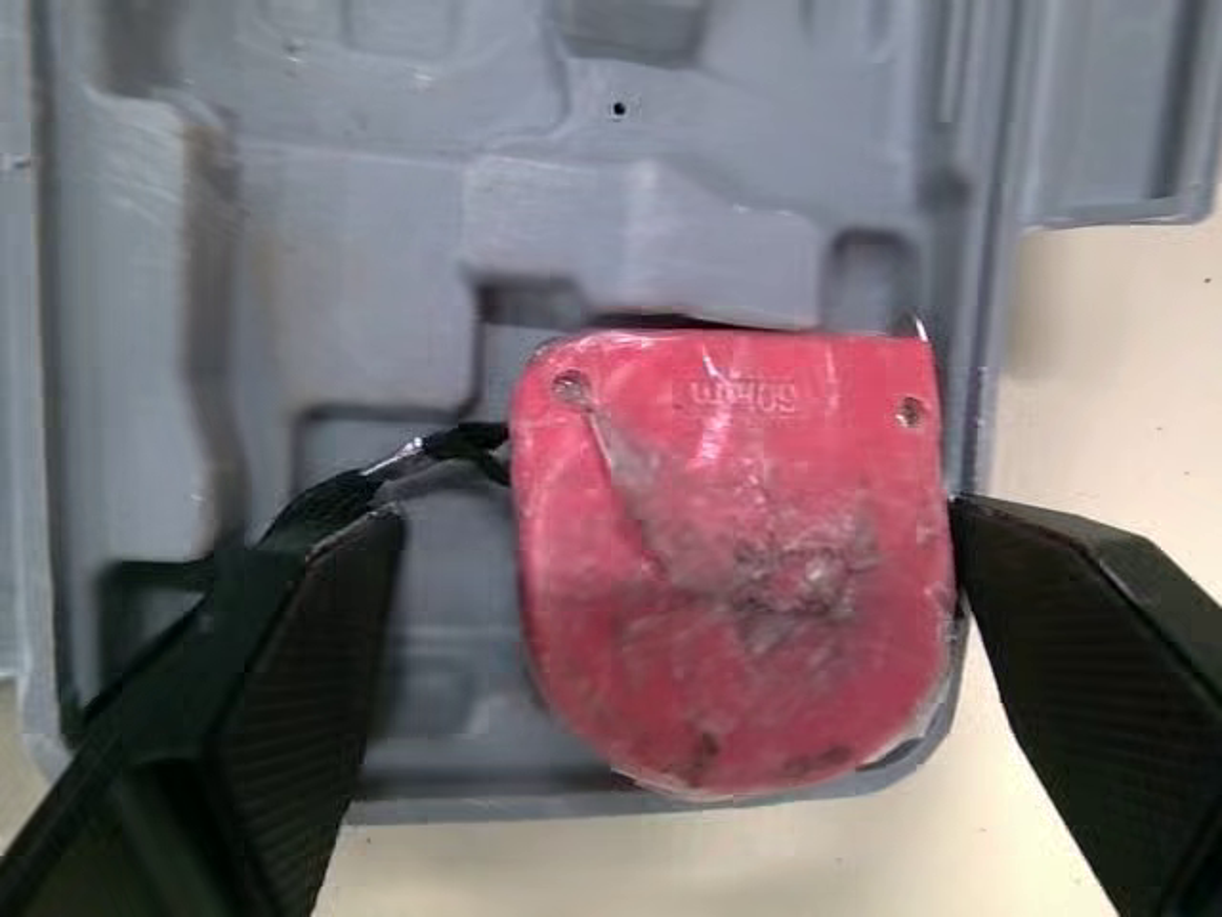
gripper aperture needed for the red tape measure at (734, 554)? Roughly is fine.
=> 0.05 meters
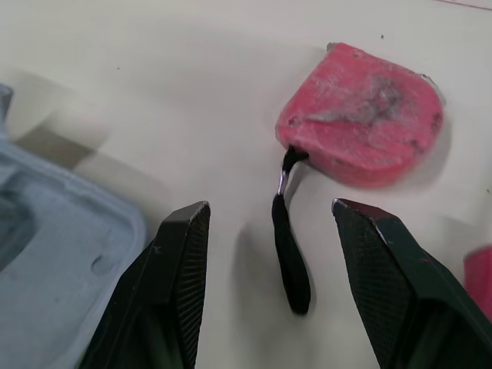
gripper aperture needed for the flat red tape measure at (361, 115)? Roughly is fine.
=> 0.06 meters
